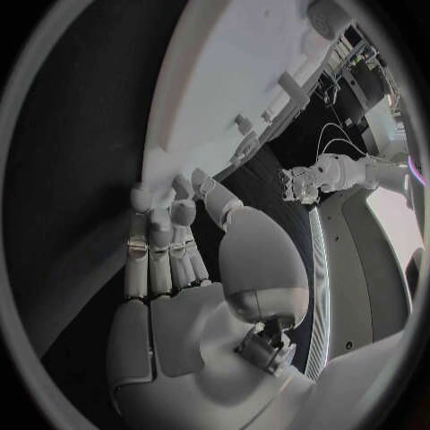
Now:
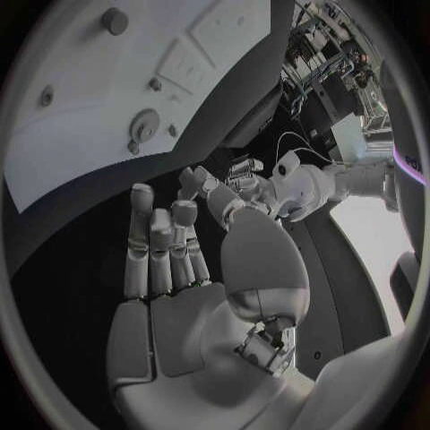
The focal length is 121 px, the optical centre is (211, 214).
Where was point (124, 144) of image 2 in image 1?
[229, 157]
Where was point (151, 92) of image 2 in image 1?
[259, 119]
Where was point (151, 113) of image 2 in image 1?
[253, 133]
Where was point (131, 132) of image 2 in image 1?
[239, 148]
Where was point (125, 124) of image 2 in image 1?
[238, 143]
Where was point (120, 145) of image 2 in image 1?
[228, 158]
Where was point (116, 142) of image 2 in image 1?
[227, 156]
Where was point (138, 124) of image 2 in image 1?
[245, 143]
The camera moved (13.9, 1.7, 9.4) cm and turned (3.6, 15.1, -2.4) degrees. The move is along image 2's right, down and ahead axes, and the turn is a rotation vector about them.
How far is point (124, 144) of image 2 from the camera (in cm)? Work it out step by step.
Match in image 1: (229, 157)
Lens distortion: too large to triangulate
Depth by eye ~ 17.6 cm
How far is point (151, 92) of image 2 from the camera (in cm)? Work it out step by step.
Match in image 1: (259, 119)
Lens distortion: too large to triangulate
Depth by eye ~ 13.9 cm
